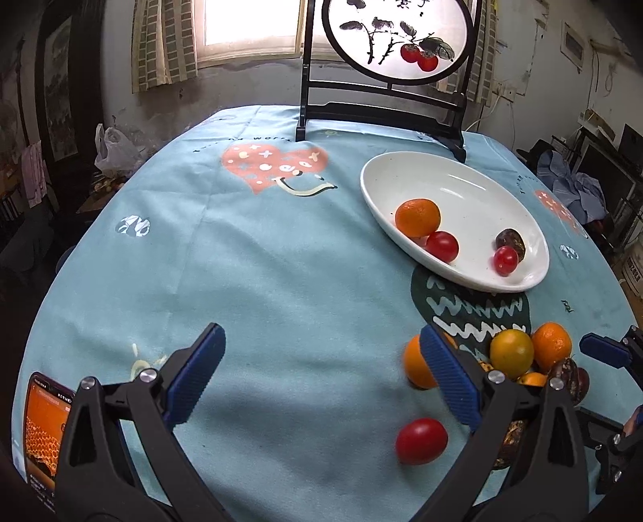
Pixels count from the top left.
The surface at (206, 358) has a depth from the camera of 0.088 metres.
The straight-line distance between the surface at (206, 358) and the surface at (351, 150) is 0.371 metres.
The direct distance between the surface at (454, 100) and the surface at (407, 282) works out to 0.494 metres.
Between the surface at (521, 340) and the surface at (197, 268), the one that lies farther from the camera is the surface at (197, 268).
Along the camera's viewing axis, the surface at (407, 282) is 0.203 metres out.
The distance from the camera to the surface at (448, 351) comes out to 0.085 metres.
